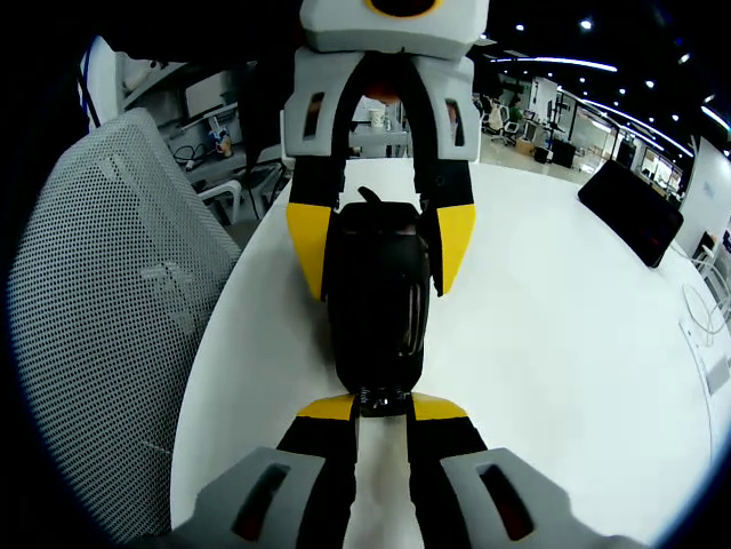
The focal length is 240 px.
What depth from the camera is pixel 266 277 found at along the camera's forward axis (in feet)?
0.654

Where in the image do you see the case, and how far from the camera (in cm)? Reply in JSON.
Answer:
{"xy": [377, 285], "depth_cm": 9.1}

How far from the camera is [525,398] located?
118 millimetres

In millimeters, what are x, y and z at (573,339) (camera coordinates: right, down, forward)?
(160, 46, 143)

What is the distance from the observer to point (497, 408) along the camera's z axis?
116 mm

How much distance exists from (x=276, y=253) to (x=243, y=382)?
0.132 metres

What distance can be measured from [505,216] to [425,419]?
27.5 centimetres

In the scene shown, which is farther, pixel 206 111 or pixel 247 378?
pixel 206 111

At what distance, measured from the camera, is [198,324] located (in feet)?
0.561

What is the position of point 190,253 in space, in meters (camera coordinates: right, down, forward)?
(-0.170, -0.026, 0.175)

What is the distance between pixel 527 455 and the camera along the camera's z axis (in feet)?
0.300

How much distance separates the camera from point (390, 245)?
3.60 inches

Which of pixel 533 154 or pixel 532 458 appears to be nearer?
pixel 532 458

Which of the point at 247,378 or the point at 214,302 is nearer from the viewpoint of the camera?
the point at 247,378

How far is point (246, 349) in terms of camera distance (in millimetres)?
148

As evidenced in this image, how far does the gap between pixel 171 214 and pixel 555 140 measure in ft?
16.926

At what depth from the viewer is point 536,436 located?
99 mm

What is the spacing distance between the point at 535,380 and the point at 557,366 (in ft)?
0.084
